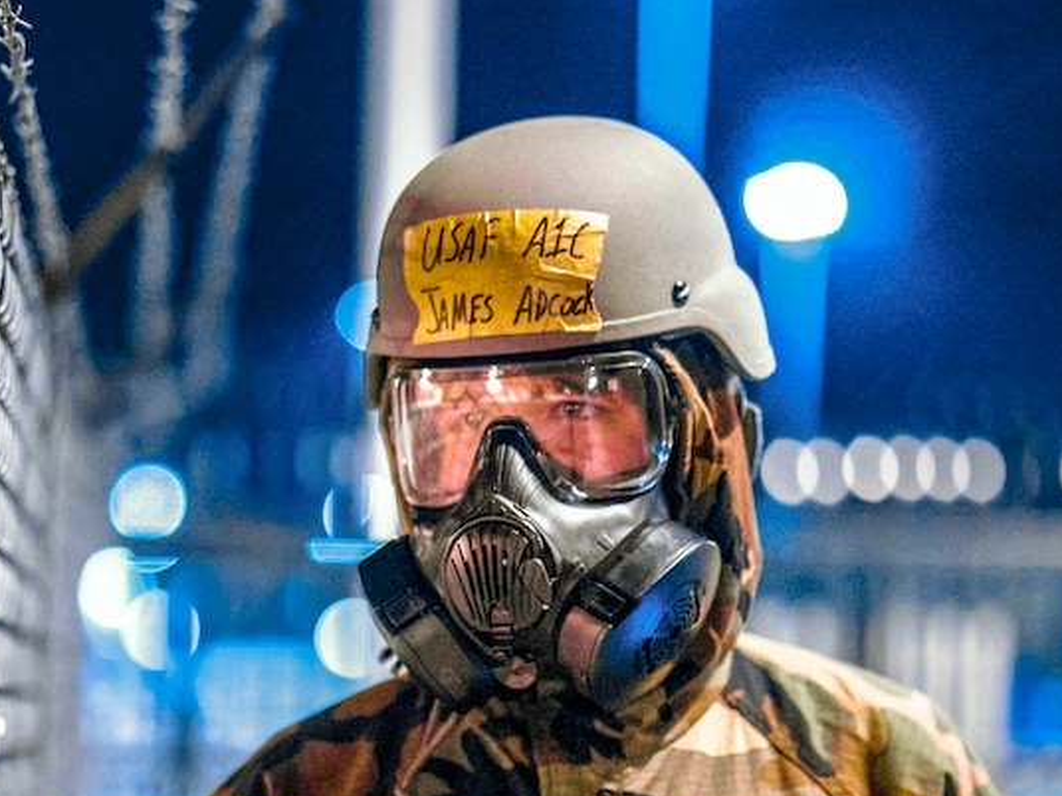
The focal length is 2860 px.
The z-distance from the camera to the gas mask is 1.5 m.
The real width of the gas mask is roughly 0.2 m.
